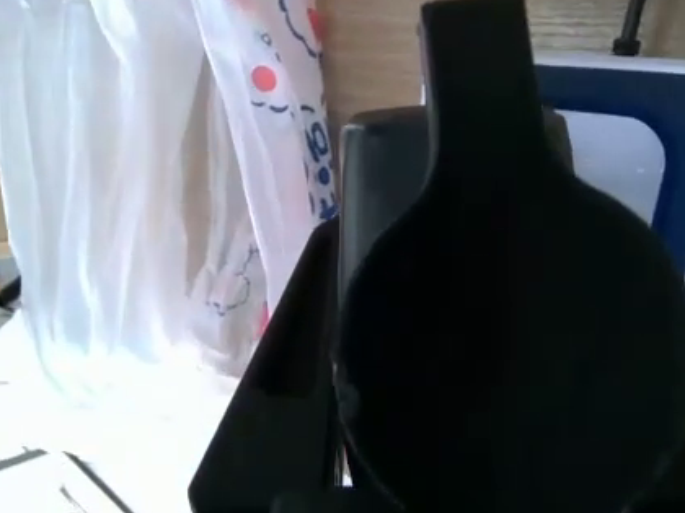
depth reading for the spot at pixel column 296, row 178 - 0.24 metres
est. distance the spot at pixel column 90, row 261 to the spot at pixel column 302, row 116 - 0.17 metres
the spot at pixel column 128, row 272 z-depth - 0.34 metres
